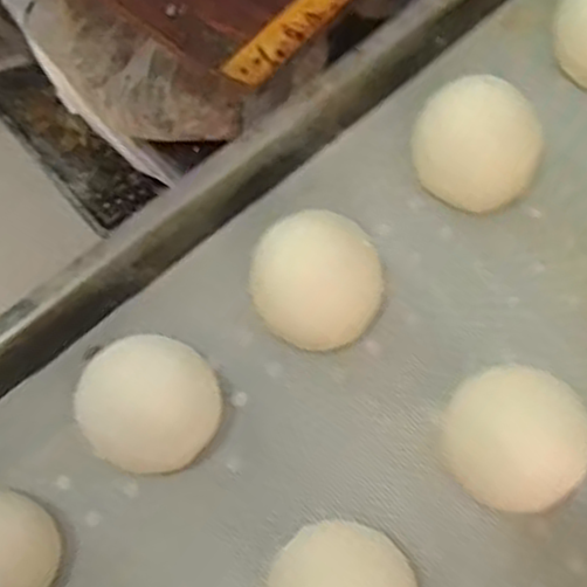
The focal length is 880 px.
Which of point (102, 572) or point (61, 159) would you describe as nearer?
point (102, 572)

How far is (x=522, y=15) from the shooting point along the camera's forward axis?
0.526m

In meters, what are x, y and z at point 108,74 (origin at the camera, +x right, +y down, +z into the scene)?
(-0.246, -0.291, 1.183)

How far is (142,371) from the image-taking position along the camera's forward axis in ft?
1.404

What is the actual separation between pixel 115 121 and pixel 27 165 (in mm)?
752

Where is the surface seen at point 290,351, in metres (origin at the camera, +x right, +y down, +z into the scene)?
(-0.001, 0.031, 0.474)

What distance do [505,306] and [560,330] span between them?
0.032 m

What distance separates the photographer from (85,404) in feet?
1.397

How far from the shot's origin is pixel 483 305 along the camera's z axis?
18.83 inches

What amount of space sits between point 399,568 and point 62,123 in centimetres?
126.5

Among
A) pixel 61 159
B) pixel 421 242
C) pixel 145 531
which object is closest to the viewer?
pixel 145 531

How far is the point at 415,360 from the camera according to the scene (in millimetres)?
472

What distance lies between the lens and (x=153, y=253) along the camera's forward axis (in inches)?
18.20

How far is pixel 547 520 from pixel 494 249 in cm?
14.9

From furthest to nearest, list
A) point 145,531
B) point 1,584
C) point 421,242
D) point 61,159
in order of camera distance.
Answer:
point 61,159
point 421,242
point 145,531
point 1,584

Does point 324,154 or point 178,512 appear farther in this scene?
point 324,154

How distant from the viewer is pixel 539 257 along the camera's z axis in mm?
485

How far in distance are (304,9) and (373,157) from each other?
1.357ft

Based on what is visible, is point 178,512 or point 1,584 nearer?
point 1,584

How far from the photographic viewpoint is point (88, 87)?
118.4cm

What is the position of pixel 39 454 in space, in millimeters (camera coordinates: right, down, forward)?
(-130, 82, 449)

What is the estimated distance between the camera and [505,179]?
0.482 meters

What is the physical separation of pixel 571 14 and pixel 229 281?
245mm
